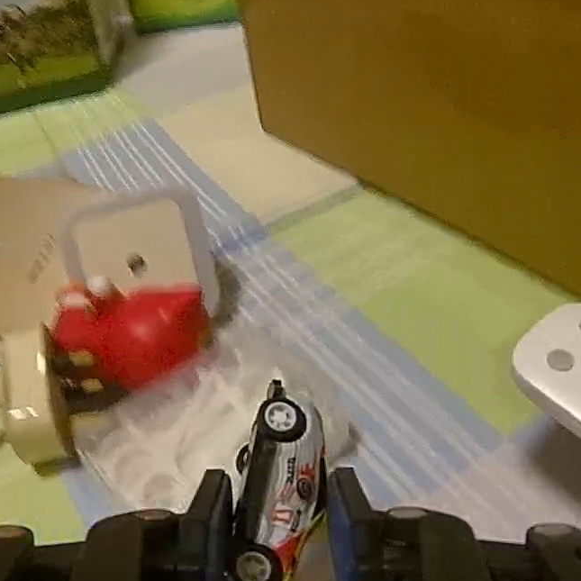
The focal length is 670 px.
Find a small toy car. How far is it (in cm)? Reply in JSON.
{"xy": [282, 464], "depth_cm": 14.2}
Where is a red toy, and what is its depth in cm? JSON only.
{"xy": [117, 338], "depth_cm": 24.8}
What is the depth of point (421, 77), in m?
0.285
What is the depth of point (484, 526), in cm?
21.0
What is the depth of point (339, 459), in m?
0.240
